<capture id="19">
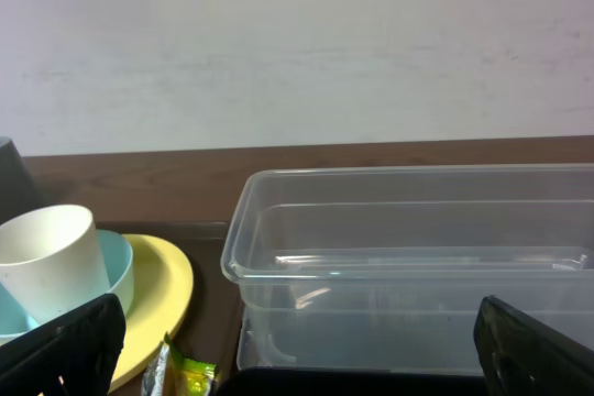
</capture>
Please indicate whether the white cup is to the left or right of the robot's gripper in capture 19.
Left
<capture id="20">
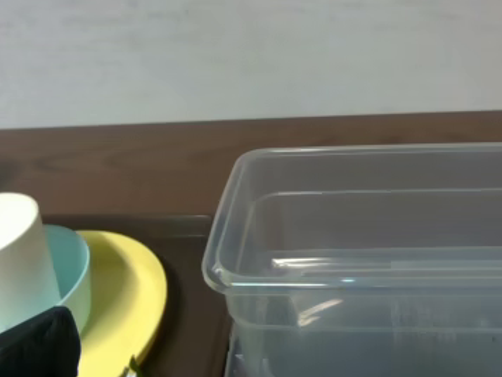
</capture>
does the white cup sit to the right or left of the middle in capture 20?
Left
